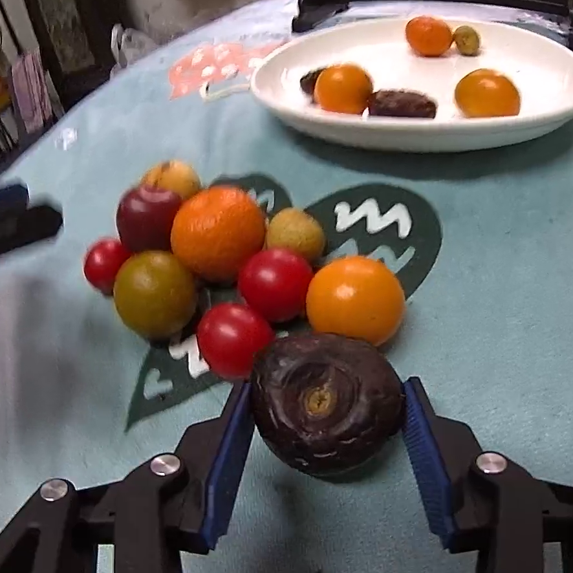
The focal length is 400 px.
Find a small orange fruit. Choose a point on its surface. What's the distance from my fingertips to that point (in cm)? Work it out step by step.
Where the fingertips would meet: at (333, 397), depth: about 12.9 cm
Small orange fruit: at (355, 299), depth: about 13.2 cm
Ahead = object depth - fingertip depth = 13.2 - 12.9 = 0.3 cm
Right of the fingertips: about 0.7 cm
Down from the fingertips: about -3.3 cm
Straight-line distance = sqrt(ahead^2 + right^2 + down^2) = sqrt(0.3^2 + 0.7^2 + (-3.3)^2) = 3.4 cm
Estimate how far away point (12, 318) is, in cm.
20.2
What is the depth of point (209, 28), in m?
0.546
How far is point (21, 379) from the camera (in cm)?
17.0
